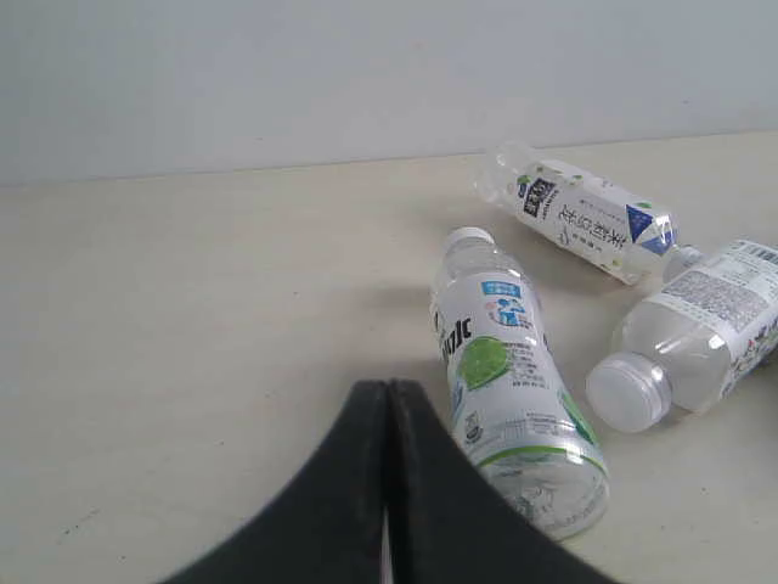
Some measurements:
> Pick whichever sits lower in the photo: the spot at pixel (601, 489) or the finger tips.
The spot at pixel (601, 489)
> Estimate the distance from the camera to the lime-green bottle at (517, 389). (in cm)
28 cm
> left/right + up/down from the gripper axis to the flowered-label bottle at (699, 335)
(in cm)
Right: 17 cm and down: 8 cm
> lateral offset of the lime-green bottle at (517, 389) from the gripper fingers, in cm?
Right: 6 cm
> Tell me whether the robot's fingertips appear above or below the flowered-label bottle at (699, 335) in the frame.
Below
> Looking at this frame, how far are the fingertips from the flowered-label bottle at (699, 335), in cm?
27 cm
